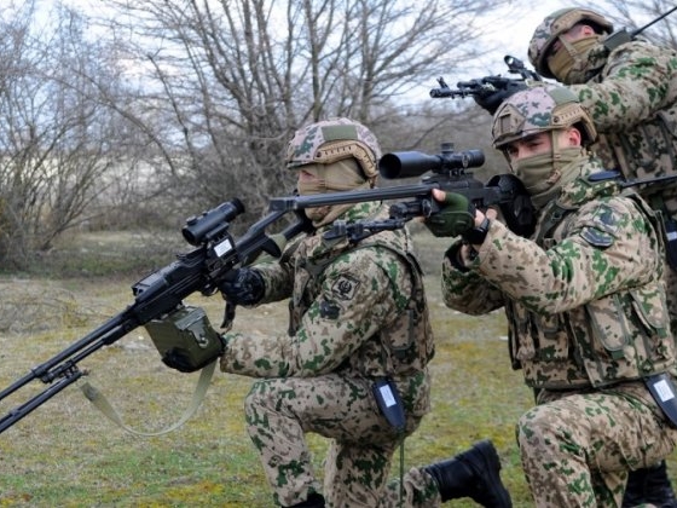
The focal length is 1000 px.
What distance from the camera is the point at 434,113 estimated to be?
548 inches

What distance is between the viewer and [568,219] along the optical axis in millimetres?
3480

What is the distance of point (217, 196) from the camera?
13120 millimetres

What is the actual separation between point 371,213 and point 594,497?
1327 mm

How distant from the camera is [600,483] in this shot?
3558mm

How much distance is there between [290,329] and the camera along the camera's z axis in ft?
13.2

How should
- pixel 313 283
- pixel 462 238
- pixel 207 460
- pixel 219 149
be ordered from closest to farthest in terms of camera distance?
pixel 462 238 < pixel 313 283 < pixel 207 460 < pixel 219 149

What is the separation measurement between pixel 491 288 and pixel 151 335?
4.14 feet

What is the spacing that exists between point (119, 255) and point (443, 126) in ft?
16.5

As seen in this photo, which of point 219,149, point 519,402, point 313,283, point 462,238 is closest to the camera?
point 462,238

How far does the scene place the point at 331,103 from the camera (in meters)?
13.4

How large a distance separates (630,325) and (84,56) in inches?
444

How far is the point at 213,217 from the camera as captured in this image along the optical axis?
11.4 ft

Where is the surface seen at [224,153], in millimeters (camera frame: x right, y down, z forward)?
(-1495, -1321, 13068)

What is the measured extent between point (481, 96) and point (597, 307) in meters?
1.28

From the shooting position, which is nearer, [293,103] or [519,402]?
[519,402]

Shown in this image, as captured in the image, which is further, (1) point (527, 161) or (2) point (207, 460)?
(2) point (207, 460)

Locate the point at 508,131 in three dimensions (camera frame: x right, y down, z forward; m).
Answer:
(0.60, -0.43, 3.54)

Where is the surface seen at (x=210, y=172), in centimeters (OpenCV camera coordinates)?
(-167, -107, 1311)

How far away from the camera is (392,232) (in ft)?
12.7

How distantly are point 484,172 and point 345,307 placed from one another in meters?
10.8

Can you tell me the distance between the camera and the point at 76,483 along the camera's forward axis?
483 centimetres

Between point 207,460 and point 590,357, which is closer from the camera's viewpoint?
point 590,357
